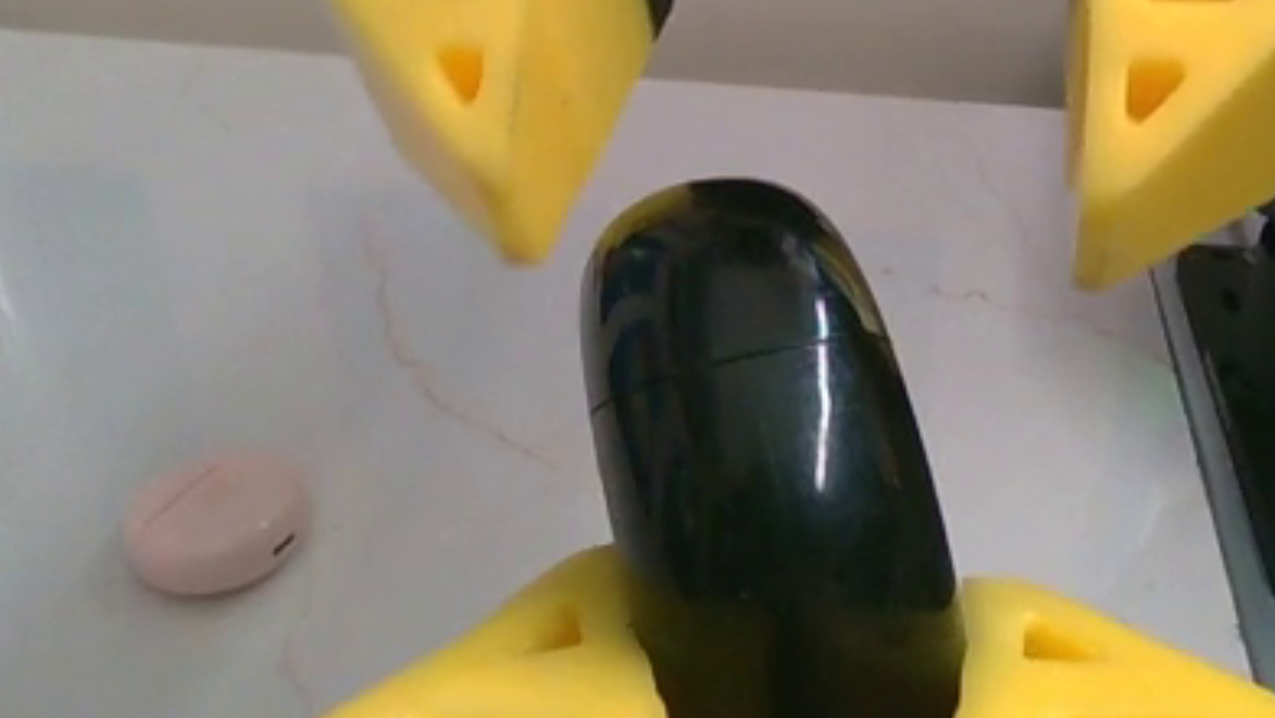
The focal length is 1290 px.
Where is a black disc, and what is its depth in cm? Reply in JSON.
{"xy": [754, 507], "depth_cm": 7.1}
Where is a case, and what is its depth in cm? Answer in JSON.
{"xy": [220, 523], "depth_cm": 36.7}
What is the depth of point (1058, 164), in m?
0.632
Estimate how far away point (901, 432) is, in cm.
7.8
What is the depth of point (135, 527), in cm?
36.5
